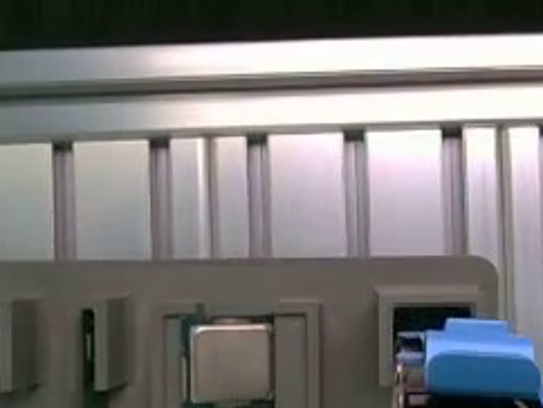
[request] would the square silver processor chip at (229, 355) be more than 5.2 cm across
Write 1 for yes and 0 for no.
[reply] 0
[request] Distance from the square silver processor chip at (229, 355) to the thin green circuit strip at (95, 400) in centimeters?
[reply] Roughly 5.3 cm in a straight line.
